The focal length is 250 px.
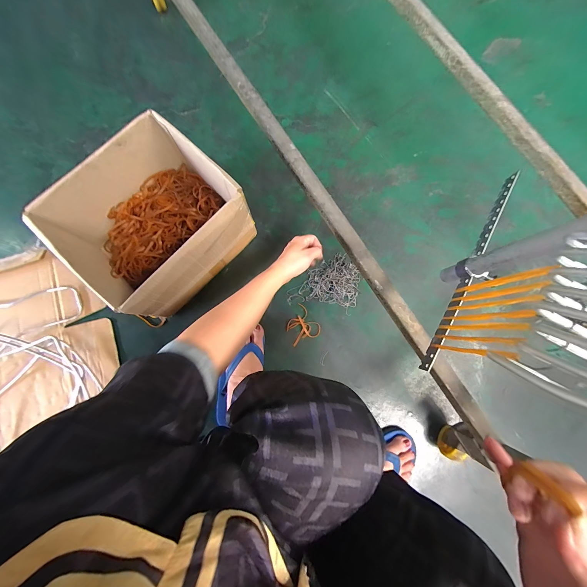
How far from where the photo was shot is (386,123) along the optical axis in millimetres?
743

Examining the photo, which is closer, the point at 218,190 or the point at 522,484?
the point at 522,484

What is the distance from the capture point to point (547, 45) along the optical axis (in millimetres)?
858

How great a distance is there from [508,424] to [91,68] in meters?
1.528

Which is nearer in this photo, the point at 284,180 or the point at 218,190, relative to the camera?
the point at 218,190

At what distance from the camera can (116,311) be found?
1.411 ft

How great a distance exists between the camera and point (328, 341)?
0.632m

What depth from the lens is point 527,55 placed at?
2.745 ft

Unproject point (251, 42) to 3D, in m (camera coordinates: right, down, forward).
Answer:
(-0.131, -0.779, 0.791)

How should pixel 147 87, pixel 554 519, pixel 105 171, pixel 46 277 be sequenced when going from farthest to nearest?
pixel 147 87 > pixel 46 277 > pixel 105 171 > pixel 554 519

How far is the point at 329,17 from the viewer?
32.33 inches

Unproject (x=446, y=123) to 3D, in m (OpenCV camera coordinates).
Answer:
(0.446, -0.496, 0.741)

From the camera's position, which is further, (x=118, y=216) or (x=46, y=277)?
(x=46, y=277)

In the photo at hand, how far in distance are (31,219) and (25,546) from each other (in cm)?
54.9

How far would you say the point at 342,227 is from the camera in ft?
1.664

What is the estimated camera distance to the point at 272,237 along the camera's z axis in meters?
0.671

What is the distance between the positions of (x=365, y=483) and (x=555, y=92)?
122.3 centimetres

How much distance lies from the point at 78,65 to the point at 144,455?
44.50 inches

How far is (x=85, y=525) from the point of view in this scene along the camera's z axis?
0.125m

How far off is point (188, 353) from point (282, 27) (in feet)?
3.452

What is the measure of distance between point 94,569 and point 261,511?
133 millimetres

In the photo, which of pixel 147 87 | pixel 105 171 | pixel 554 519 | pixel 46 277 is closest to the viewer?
pixel 554 519

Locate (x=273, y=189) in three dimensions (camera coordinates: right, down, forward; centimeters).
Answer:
(-5.5, -28.7, 69.9)
